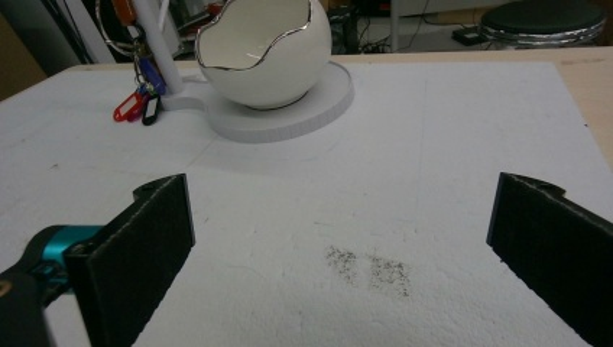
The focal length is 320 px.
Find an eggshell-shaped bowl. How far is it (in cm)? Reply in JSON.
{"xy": [284, 62], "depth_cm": 26.8}
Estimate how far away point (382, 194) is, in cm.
22.9
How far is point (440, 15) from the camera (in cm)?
213.8
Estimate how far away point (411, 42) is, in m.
2.071
